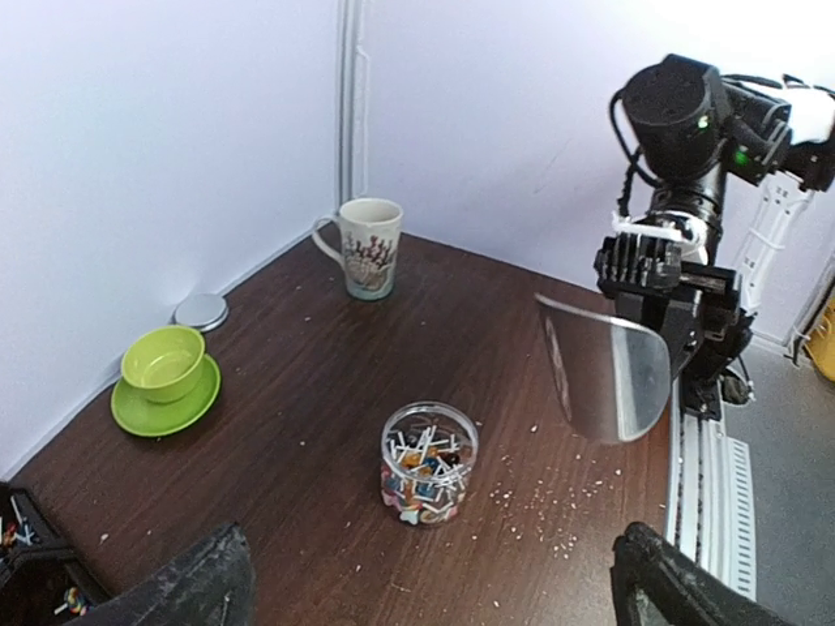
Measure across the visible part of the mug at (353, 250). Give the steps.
True size ≈ 14.8 cm
Edge pixels: (348, 291), (361, 198)
Size in the image = √((361 - 348)² + (291 - 198)²) = 94 px
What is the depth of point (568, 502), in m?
0.43
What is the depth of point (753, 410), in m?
0.55
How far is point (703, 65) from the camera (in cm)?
19.9
